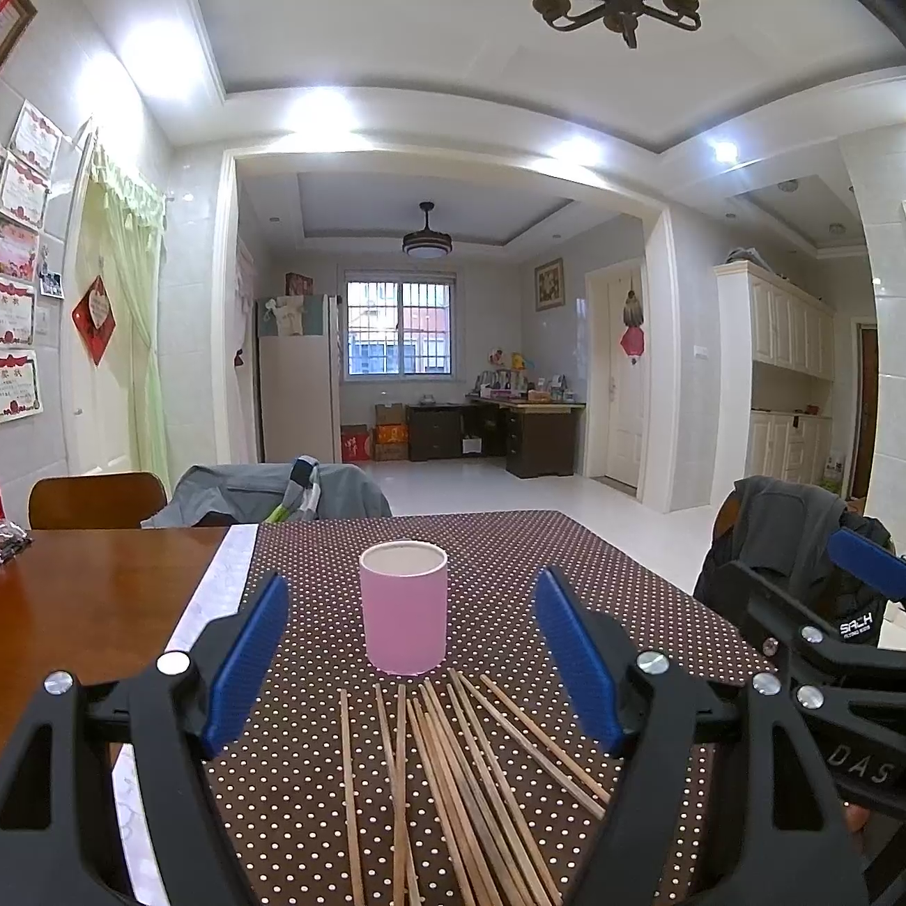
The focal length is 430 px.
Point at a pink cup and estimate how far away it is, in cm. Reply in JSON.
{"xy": [404, 577], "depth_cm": 34.5}
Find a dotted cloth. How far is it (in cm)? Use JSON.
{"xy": [280, 781], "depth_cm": 22.9}
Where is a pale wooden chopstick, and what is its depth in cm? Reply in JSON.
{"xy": [582, 775], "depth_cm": 22.2}
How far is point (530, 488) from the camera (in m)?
3.578
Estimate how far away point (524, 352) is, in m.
5.005
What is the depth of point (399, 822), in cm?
19.7
